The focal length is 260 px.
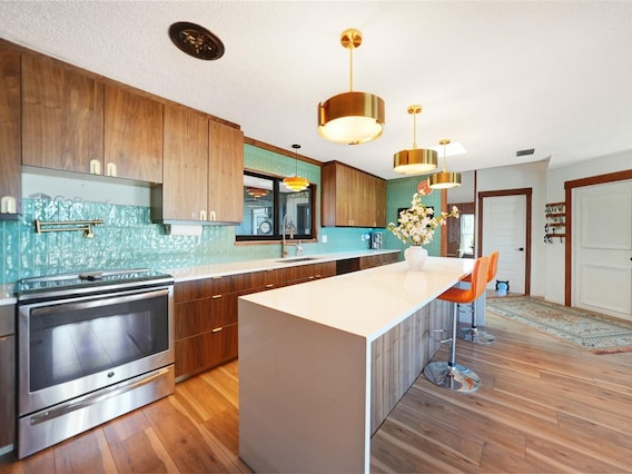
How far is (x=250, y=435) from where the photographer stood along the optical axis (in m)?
1.43

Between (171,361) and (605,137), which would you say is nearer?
(171,361)

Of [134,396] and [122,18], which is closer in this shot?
[122,18]

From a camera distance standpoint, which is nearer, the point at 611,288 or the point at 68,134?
the point at 68,134

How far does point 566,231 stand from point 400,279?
14.0 ft

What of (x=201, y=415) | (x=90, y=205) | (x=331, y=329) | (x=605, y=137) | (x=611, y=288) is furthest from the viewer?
(x=611, y=288)

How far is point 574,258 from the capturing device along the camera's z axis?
4163 mm

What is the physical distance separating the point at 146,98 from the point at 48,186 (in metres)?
0.99

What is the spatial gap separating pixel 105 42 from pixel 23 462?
2.47 m

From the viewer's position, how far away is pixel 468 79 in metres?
1.91

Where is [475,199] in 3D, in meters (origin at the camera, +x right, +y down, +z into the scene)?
(3.48, -0.81, 5.50)

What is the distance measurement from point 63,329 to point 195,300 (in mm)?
787

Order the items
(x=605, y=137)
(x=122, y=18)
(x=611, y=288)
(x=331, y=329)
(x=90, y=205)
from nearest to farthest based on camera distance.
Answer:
(x=331, y=329), (x=122, y=18), (x=90, y=205), (x=605, y=137), (x=611, y=288)

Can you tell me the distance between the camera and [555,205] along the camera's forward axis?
175 inches

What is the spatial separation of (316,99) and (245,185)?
1633mm

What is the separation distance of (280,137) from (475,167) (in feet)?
11.4

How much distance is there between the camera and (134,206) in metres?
2.52

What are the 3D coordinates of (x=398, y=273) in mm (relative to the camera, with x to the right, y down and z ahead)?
(741, 317, 2284)

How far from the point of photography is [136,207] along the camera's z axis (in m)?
2.53

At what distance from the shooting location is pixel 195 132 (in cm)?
259

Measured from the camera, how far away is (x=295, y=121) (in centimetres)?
281

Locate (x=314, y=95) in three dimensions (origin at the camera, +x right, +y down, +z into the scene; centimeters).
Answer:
(0, -120, 222)

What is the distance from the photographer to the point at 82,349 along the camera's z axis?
5.80 feet
